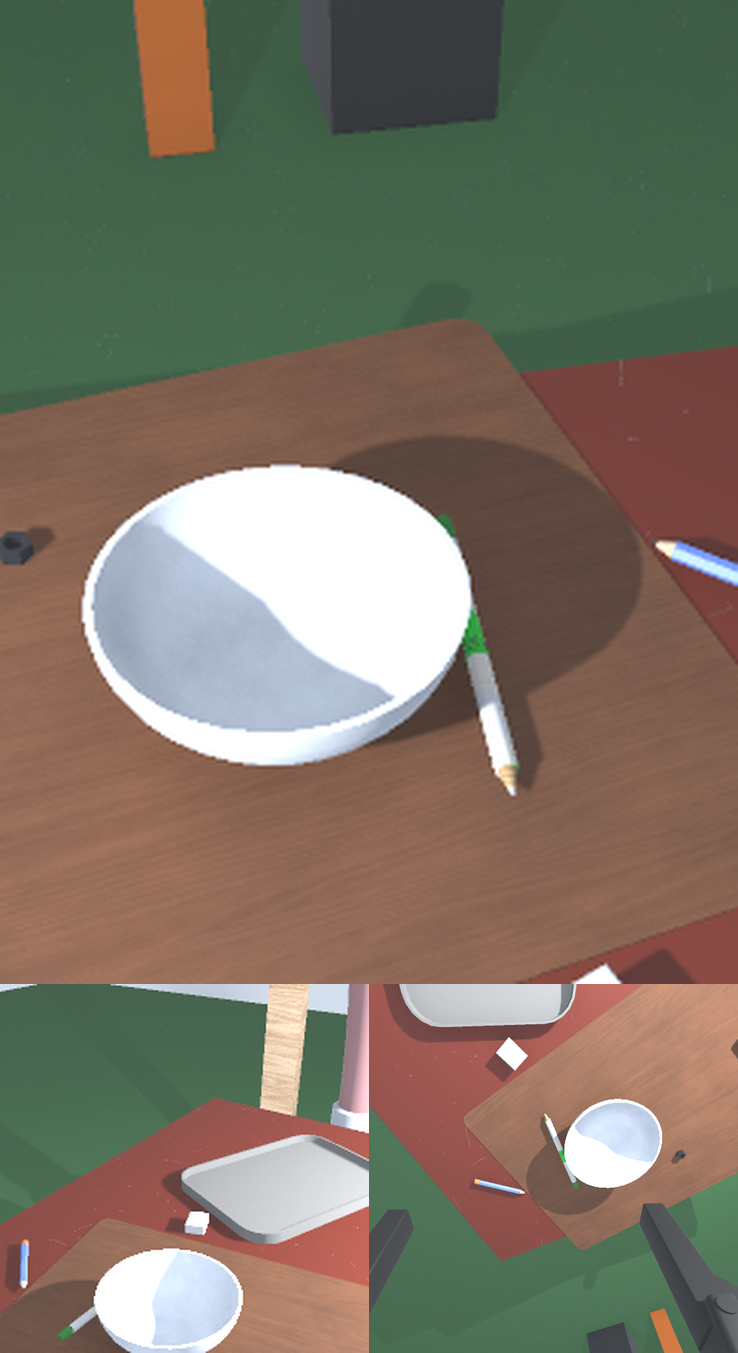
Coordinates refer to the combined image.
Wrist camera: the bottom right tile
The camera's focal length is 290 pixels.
estimated depth of the pen at (560, 1150): 44.6 cm
real distance the block at (511, 1054) to the pencil at (498, 1186): 20.7 cm
camera depth of the block at (511, 1054): 36.5 cm
closer one (the point at (423, 1058), the nut at (682, 1155)): The point at (423, 1058)
distance from the nut at (682, 1155) to the bowl at (613, 1143): 11.7 cm
